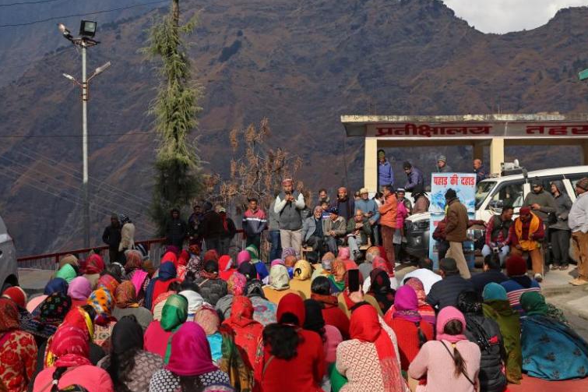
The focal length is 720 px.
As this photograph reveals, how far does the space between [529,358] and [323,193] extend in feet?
32.0

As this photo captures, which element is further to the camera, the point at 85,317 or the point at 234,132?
the point at 234,132

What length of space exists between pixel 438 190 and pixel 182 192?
10830 mm

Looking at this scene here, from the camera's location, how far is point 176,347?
5099 millimetres

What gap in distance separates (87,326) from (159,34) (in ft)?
59.4

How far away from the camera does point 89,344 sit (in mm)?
6495

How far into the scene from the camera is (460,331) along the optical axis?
21.5ft

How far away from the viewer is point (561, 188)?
1600 cm

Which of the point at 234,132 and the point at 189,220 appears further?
the point at 234,132

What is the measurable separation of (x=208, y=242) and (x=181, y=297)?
991 cm

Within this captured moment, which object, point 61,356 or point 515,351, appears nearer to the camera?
point 61,356

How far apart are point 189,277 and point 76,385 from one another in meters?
5.59

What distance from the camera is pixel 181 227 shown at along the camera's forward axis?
17.8 meters

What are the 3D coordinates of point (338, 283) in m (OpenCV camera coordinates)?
(0.66, 1.30, 10.82)

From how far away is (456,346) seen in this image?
6.41 meters

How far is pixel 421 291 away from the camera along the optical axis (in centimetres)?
835

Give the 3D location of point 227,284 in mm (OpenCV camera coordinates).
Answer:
(-912, 1197, 9860)

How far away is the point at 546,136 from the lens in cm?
2410

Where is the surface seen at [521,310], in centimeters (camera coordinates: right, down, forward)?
(273, 138, 870)

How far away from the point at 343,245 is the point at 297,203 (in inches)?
58.9

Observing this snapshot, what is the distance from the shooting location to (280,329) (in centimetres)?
613

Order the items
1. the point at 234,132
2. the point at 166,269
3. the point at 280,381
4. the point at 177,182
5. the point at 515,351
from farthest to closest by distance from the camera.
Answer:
the point at 234,132, the point at 177,182, the point at 166,269, the point at 515,351, the point at 280,381

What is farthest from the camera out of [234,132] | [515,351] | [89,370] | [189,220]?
[234,132]
